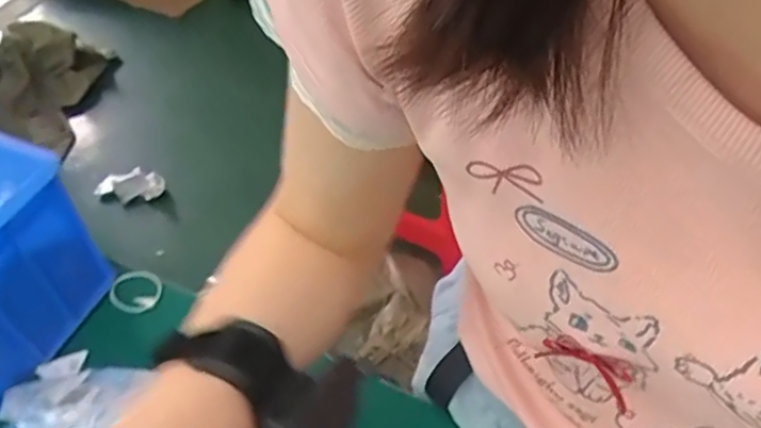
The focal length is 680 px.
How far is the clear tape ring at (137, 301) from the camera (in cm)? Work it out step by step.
Opposite edges: (108, 292), (162, 292)
Physical size ≈ 5.1 cm
Size in pixels = 162 − 108 = 54 px
Depth = focal length × physical size / size in pixels = 680 × 5.1 / 54 = 64.2 cm
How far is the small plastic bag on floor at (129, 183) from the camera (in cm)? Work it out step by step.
Opposite edges: (93, 191), (165, 180)
Physical size ≈ 18.6 cm
Size in pixels = √((165 − 93)² + (191 − 180)²) = 73 px
Depth = focal length × physical size / size in pixels = 680 × 18.6 / 73 = 173.3 cm
